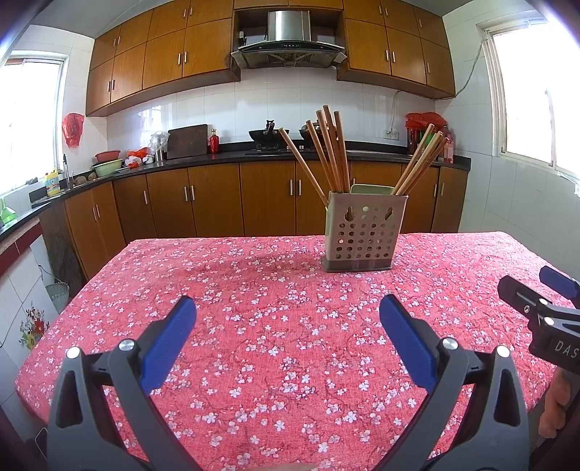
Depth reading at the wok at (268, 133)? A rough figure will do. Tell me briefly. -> 149 cm, roughly.
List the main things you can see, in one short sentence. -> I can see a perforated holder with brown sticks, a pink floral tablecloth, brown cabinets, a dark countertop, a range hood, pans, windows and black gripper parts.
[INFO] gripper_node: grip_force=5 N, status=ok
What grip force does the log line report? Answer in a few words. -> 5 N
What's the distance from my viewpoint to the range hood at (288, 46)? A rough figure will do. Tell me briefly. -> Around 120 cm.
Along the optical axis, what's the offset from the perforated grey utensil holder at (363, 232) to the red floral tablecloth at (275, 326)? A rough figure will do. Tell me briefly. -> Just about -9 cm.
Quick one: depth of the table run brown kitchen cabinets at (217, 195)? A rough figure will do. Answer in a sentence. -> It's about 152 cm away.
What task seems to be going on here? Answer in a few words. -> Handling sticks in a holder
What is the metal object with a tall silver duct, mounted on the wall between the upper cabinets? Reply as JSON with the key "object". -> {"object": "range hood"}
